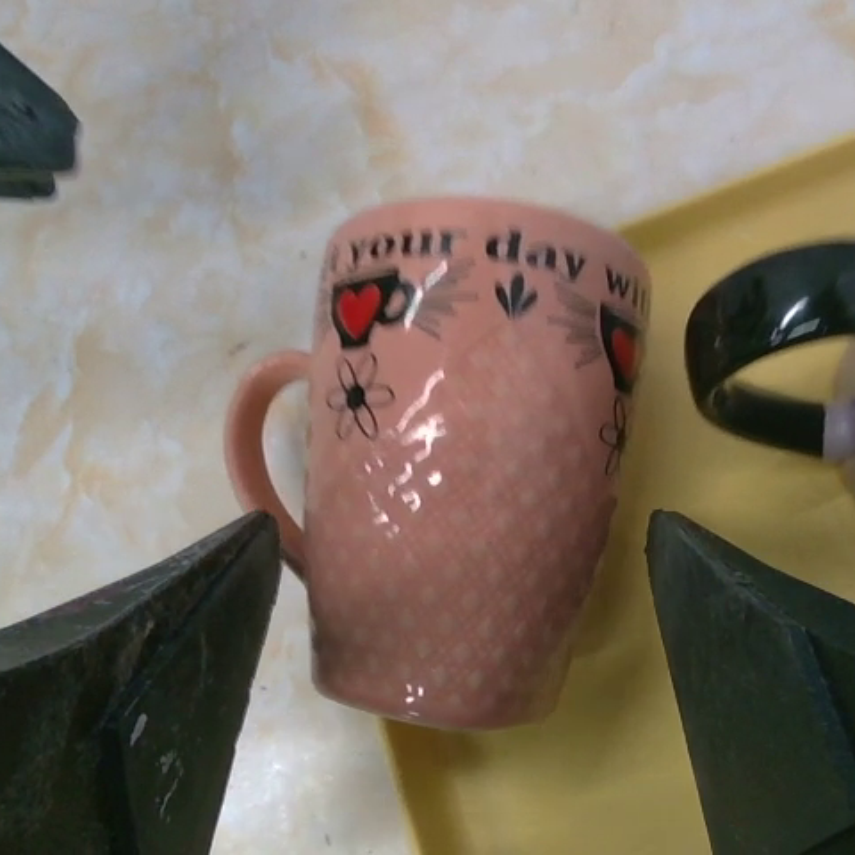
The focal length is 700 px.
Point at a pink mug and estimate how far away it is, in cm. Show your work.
Location: (465, 481)
Edge pixels: (373, 712), (472, 198)
Span in the image = √((472 - 373)² + (712 - 198)²) = 523 px
Real span ≈ 8.7 cm
Depth = focal length × real span / span in the image = 700 × 8.7 / 523 = 11.6 cm
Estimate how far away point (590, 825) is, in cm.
14.6
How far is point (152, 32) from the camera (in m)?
0.255
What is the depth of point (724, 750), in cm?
10.8
